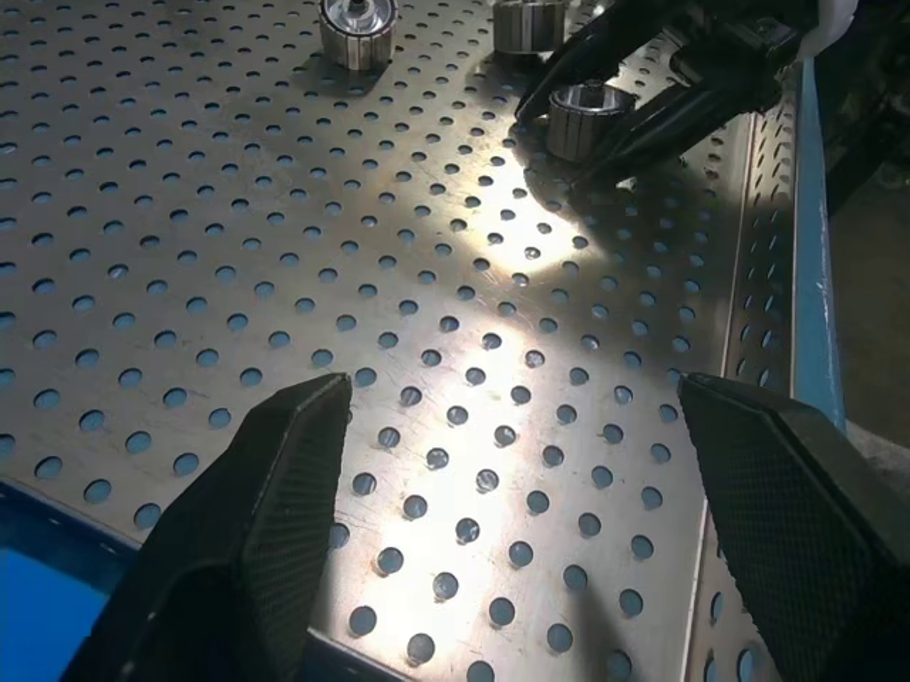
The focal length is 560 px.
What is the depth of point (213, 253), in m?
0.187
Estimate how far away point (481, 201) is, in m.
0.221
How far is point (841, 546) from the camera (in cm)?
6.1
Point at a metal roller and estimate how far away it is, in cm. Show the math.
Location: (359, 27)
Opposite edges: (322, 35), (393, 35)
Size in the image = 393 − 322 = 71 px
True size ≈ 3.3 cm
Distance from the camera = focal length × true size ÷ size in the image = 560 × 3.3 ÷ 71 = 26.0 cm
